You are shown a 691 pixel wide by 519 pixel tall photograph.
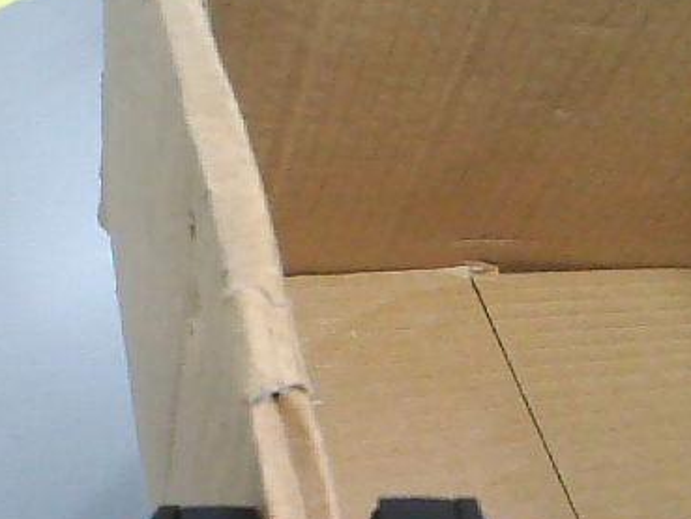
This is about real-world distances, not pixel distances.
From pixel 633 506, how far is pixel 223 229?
0.276 m

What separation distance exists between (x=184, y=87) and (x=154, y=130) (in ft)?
0.073

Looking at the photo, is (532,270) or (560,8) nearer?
(560,8)

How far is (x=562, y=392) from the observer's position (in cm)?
36.8

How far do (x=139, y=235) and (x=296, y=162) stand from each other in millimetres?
153

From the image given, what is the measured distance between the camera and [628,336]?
399 mm

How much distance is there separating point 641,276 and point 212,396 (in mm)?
336

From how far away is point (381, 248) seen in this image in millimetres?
371

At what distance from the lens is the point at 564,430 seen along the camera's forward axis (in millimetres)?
358

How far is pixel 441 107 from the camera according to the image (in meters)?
0.320

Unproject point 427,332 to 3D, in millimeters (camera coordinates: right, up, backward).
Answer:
(33, -30, -376)

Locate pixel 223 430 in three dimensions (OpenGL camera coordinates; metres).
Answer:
(-0.015, -0.021, -0.111)

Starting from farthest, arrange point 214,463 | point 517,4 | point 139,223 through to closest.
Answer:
point 517,4 > point 139,223 > point 214,463

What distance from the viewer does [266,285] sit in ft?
0.349

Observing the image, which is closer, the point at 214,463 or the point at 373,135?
the point at 214,463

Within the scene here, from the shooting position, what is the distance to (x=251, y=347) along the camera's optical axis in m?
0.100

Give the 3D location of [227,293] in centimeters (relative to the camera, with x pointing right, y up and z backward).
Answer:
(-1.4, -0.4, -10.6)

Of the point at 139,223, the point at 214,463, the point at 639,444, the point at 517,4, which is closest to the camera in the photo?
the point at 214,463

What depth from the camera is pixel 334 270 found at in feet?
1.238

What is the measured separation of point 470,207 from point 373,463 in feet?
0.347

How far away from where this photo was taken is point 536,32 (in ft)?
0.994

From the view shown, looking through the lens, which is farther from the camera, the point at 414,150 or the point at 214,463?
the point at 414,150
